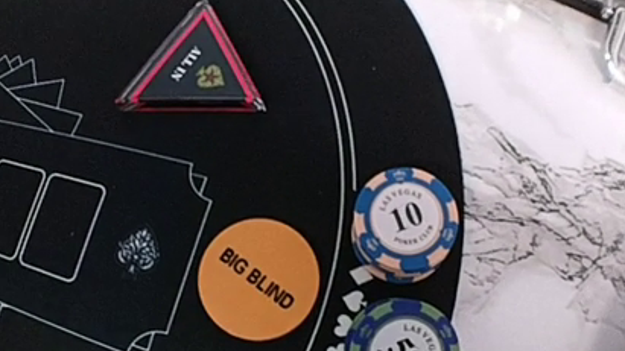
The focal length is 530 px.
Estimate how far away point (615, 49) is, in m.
0.197
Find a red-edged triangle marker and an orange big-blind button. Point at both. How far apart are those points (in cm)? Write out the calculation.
Red-edged triangle marker: pixel (190, 67), depth ≈ 23.1 cm
Orange big-blind button: pixel (259, 277), depth ≈ 20.8 cm
Gap in the image plane ≈ 10.0 cm
Depth gap = 23.1 - 20.8 = 2.3 cm
Straight-line distance = sqrt(gap in the image plane^2 + depth gap^2) = sqrt(10.0^2 + 2.3^2) = 10.3 cm
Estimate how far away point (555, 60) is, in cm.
21.8
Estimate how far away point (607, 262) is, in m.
0.196
